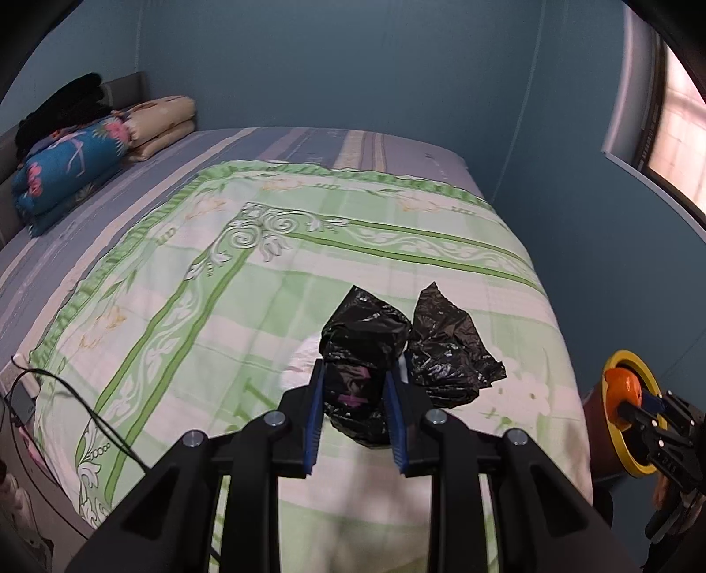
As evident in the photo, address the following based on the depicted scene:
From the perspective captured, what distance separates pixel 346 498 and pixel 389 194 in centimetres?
62.9

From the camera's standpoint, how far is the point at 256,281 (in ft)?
1.36

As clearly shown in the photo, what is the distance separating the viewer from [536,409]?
0.28 metres

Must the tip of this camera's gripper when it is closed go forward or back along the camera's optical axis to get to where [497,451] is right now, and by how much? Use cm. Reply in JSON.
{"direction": "back", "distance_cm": 6.7}

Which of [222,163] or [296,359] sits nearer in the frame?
[296,359]

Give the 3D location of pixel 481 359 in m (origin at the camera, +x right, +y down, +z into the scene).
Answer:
(0.075, 0.035, 0.143)

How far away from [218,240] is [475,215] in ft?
1.94

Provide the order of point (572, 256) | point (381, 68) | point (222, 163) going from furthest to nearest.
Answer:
1. point (381, 68)
2. point (222, 163)
3. point (572, 256)

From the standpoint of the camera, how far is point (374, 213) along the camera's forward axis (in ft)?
1.87

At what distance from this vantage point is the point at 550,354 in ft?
1.12

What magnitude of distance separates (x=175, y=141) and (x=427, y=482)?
188.5cm

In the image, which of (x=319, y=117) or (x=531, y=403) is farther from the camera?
(x=319, y=117)

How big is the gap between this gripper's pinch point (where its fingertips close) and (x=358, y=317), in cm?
2.6

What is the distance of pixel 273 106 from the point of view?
129.7 cm

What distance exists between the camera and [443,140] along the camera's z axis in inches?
52.44

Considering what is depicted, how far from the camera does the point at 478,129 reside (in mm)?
1228

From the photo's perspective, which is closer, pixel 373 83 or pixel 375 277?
pixel 375 277

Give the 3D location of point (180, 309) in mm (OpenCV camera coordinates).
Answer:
(-268, 16, 359)

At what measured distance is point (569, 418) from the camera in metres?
0.27

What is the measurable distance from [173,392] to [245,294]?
0.606 feet

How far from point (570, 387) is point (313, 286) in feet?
1.46

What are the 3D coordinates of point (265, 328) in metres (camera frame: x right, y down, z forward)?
(-0.120, 0.039, 0.358)

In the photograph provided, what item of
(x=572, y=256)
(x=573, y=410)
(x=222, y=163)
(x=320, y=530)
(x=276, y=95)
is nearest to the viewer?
(x=320, y=530)

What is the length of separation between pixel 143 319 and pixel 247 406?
0.24 meters

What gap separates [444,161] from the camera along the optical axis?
1106mm

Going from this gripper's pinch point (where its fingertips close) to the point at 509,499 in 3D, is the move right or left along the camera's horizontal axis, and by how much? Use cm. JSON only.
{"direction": "right", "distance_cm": 4.0}

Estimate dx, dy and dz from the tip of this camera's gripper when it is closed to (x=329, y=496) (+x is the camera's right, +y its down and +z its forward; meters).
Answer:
(-0.023, 0.159, 0.085)
